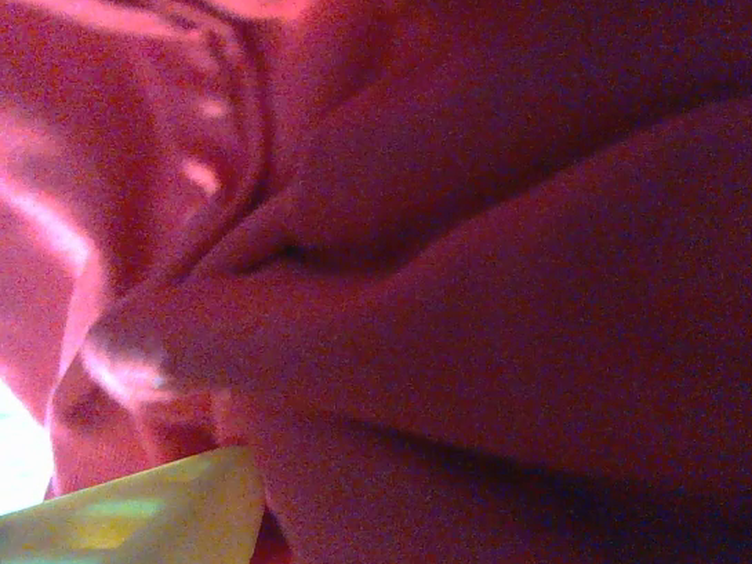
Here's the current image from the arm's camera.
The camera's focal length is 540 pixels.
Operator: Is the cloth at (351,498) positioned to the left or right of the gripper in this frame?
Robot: left
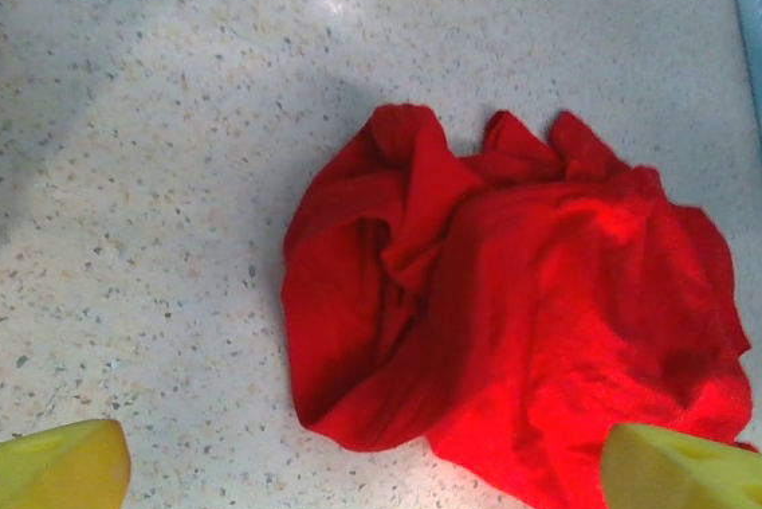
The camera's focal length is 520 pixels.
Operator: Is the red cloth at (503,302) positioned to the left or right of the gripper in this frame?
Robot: right
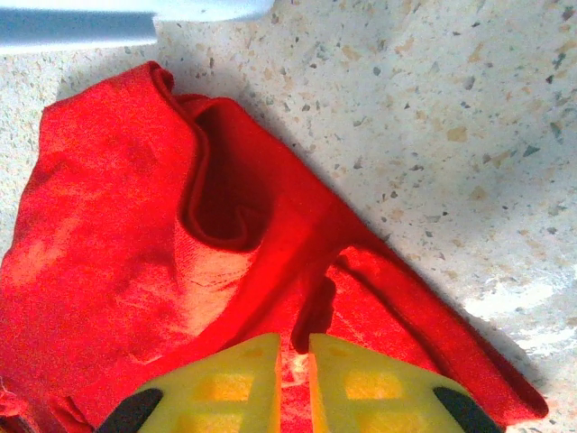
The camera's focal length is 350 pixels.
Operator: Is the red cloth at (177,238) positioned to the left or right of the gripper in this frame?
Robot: left
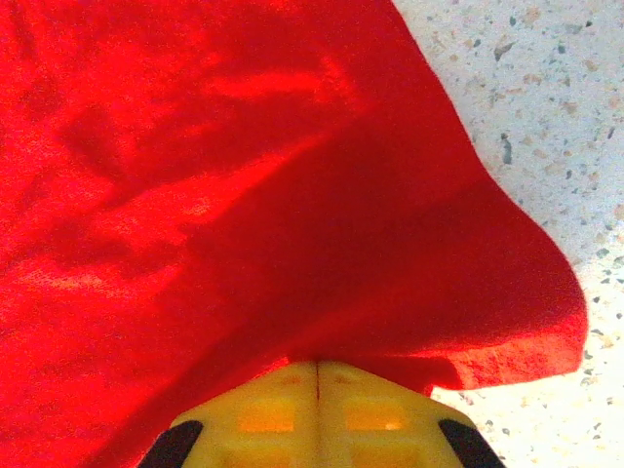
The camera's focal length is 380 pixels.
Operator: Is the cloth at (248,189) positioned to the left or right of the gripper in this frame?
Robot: left
